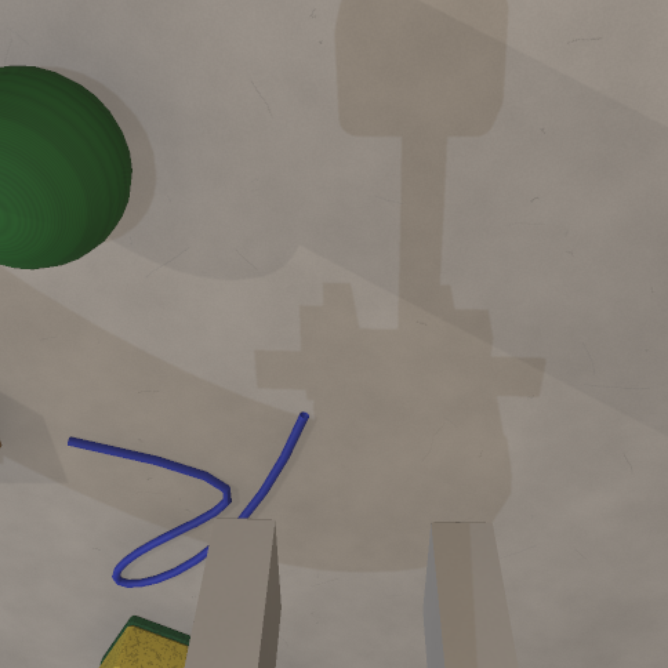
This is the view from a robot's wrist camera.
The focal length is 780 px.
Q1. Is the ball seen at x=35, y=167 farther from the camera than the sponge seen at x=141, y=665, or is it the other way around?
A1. The sponge.

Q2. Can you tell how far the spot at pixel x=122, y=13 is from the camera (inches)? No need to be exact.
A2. Approx. 10 inches.

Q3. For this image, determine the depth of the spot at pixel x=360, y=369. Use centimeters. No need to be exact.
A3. Approx. 34 centimeters.

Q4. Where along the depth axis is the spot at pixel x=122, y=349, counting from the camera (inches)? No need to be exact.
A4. Approx. 14 inches.

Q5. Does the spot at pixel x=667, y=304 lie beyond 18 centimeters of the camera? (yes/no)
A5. Yes.

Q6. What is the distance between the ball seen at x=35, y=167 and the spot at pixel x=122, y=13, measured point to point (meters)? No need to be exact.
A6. Approx. 0.07 meters.

